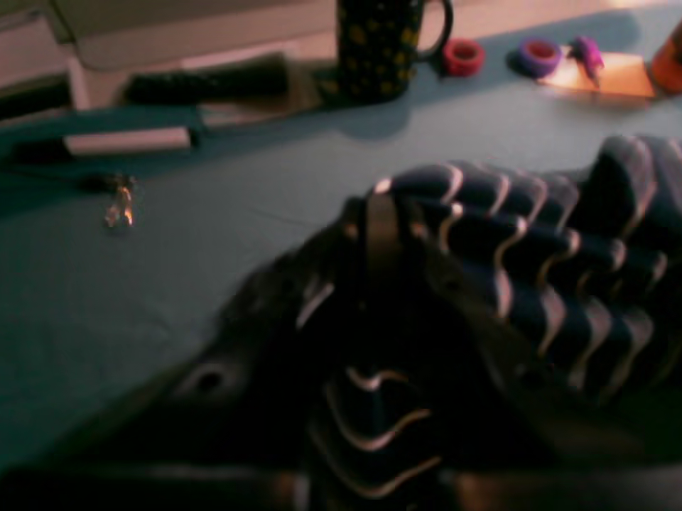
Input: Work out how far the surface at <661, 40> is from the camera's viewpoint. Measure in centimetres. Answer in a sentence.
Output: The distance from the camera to the surface at <661, 40> comes out to 45.5 cm.
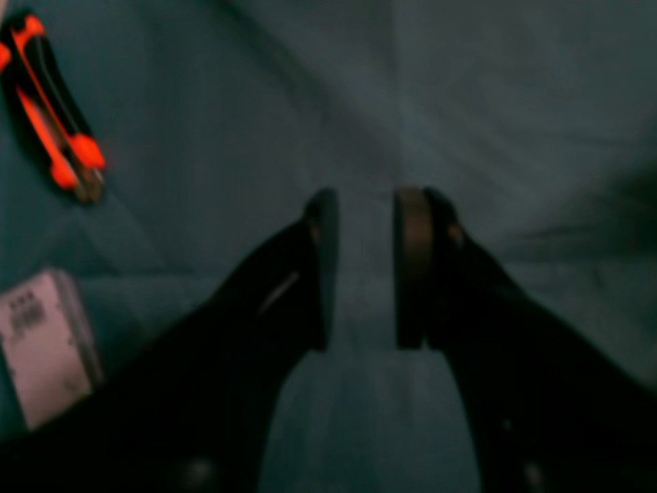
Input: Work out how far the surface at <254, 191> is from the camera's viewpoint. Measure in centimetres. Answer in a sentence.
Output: The distance from the camera to the surface at <254, 191> comes out to 23.2 cm.
